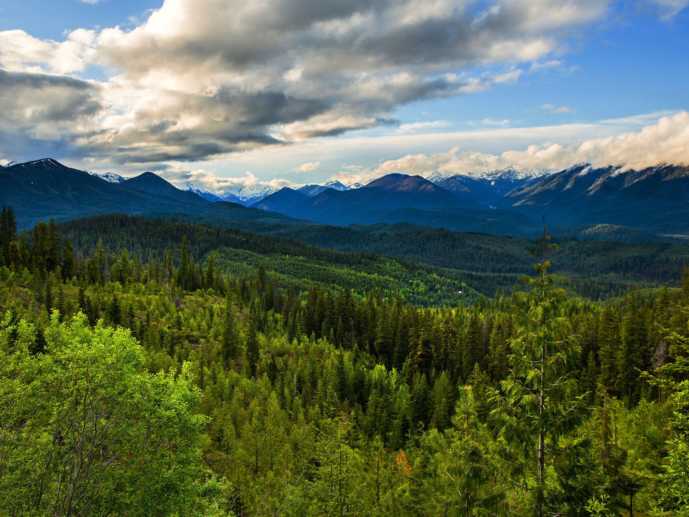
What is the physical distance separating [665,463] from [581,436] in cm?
432

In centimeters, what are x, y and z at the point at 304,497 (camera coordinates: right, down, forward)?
(-279, 1672, 2806)

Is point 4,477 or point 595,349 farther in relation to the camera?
point 595,349

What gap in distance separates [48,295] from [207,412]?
131ft

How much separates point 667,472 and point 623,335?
60.2 metres

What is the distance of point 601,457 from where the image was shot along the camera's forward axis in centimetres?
2935

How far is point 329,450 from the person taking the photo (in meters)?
22.9

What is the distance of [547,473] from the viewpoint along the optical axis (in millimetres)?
14444

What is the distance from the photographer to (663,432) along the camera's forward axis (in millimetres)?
30237

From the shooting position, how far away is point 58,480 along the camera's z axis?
16.2 m

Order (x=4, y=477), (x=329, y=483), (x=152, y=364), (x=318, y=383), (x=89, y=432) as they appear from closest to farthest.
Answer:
(x=4, y=477)
(x=89, y=432)
(x=329, y=483)
(x=152, y=364)
(x=318, y=383)

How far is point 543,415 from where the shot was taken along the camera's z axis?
1303 centimetres

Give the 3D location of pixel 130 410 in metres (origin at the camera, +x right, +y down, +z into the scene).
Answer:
(-8.92, 6.35, 16.88)

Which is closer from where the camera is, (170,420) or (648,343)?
(170,420)

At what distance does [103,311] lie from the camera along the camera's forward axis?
240 feet

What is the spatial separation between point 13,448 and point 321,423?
52.7 feet

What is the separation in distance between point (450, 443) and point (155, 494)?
29084 mm

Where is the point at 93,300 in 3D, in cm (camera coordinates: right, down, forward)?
(-4459, 743, 7206)

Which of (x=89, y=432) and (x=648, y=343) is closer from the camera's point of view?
(x=89, y=432)

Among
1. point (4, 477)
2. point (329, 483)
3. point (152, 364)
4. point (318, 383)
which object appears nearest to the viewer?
point (4, 477)

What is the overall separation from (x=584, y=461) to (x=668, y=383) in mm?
7296

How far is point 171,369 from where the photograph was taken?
19.9 m

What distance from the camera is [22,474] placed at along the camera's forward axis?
48.2 feet
